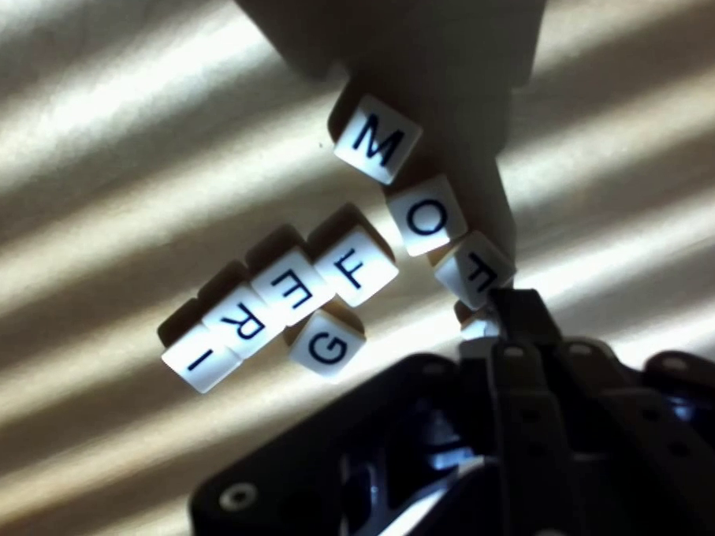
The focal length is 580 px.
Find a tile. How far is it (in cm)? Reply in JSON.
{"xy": [379, 136], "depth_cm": 15.5}
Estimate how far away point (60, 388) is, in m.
0.186
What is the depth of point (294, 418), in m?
0.191
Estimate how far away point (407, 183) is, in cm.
16.5
